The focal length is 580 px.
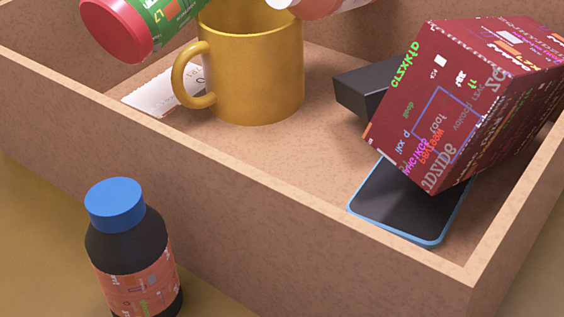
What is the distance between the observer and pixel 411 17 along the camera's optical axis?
518 millimetres

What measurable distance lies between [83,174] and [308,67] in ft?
0.835

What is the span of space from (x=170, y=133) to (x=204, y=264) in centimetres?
10.0

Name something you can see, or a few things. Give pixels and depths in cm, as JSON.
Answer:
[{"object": "card", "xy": [161, 94], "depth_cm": 54.6}, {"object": "box", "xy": [468, 97], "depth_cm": 32.4}, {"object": "mug", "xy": [245, 62], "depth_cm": 46.1}, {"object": "bottle", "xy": [131, 251], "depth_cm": 31.1}]

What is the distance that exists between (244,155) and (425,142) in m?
0.173

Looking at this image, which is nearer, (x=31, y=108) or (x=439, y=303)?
(x=439, y=303)

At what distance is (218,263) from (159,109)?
0.714 feet

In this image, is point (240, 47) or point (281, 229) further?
point (240, 47)

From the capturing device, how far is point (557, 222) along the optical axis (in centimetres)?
40.8

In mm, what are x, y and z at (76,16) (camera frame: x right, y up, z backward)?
(-177, 122, -496)

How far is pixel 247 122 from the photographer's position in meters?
0.501

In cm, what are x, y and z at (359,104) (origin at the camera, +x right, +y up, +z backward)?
(5.8, 4.1, -43.4)

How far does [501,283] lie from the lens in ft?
1.035

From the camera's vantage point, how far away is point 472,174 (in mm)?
389

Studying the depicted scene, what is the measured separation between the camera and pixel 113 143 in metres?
0.351

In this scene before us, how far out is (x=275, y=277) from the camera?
1.050 feet

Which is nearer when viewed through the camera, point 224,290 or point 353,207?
point 224,290

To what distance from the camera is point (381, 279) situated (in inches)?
10.24
